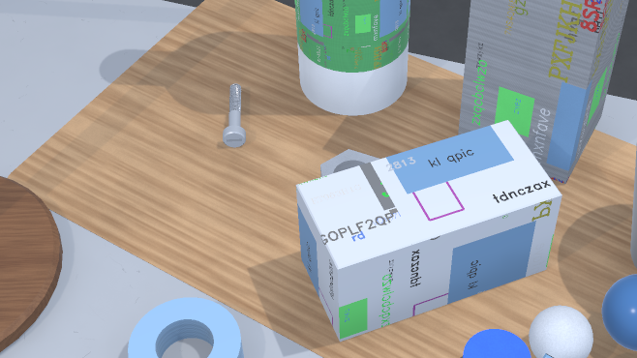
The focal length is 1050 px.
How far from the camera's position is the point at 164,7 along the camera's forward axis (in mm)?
799

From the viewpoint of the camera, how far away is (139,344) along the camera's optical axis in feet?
1.894

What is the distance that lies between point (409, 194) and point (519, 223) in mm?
63

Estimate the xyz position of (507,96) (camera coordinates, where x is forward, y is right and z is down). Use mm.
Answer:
(640, 116, -51)

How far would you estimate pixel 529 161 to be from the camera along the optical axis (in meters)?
0.588

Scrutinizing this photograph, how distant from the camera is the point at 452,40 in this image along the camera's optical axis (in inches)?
70.08

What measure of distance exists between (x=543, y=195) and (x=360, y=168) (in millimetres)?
102

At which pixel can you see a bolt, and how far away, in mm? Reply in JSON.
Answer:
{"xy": [234, 129], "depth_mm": 689}

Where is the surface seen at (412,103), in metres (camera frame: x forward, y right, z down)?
(0.722, 0.065, -0.053)

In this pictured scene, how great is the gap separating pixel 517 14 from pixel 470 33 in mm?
37

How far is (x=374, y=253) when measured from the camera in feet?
1.799

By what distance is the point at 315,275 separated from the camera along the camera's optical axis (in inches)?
23.91

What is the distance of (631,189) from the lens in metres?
0.664

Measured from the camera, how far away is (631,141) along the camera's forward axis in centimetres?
69.1

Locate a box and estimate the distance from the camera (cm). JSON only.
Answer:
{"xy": [426, 227], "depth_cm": 55.9}

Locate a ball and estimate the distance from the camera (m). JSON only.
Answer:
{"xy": [561, 335], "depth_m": 0.556}

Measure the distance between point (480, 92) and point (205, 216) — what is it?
7.43 inches
